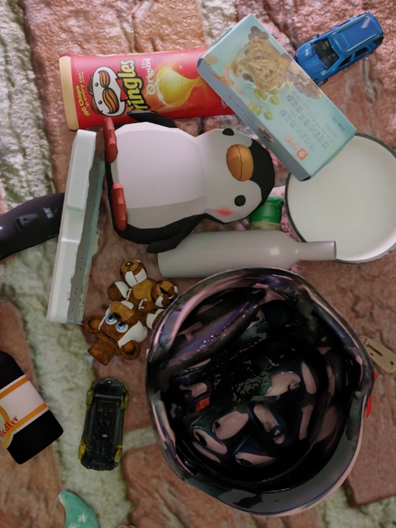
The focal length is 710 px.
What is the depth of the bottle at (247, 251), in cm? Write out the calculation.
Edge pixels: (157, 259), (335, 242)
Real span: about 19.9 cm
Span in the image = sqrt((335 - 157)^2 + (259 - 242)^2) = 179 px
Depth = focal length * real span / span in the image = 710 * 19.9 / 179 = 78.9 cm
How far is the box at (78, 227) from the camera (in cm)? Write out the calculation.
Edge pixels: (94, 131), (66, 323)
Real span: about 20.9 cm
Span in the image = sqrt((94 - 66)^2 + (323 - 131)^2) = 194 px
Depth = focal length * real span / span in the image = 710 * 20.9 / 194 = 76.5 cm
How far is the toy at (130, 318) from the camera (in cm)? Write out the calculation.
Edge pixels: (161, 279), (105, 365)
Real span: about 11.5 cm
Span in the image = sqrt((161 - 105)^2 + (365 - 279)^2) = 103 px
Depth = focal length * real span / span in the image = 710 * 11.5 / 103 = 79.3 cm
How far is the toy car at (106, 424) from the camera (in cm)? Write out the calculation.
Edge pixels: (111, 377), (98, 471)
Real span: about 10.6 cm
Span in the image = sqrt((111 - 98)^2 + (471 - 377)^2) = 95 px
Depth = focal length * real span / span in the image = 710 * 10.6 / 95 = 79.2 cm
